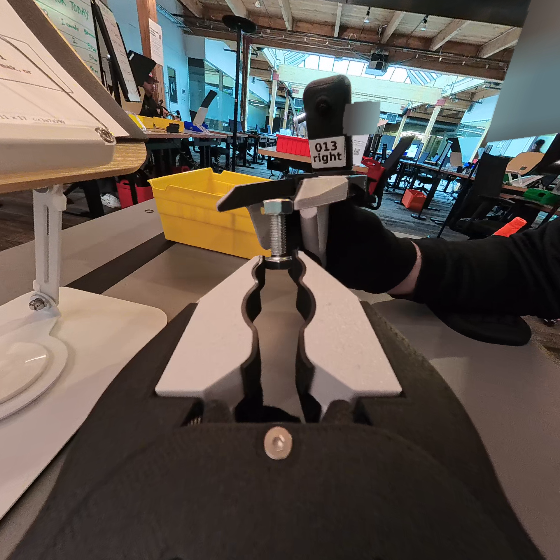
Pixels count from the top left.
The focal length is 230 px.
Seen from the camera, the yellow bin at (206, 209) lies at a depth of 37.2 cm.
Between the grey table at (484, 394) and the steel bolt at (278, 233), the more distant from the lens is the grey table.
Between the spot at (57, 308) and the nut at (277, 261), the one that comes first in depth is the nut at (277, 261).
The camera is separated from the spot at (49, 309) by 23.6 cm.
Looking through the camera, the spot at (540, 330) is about 164.2 cm away.
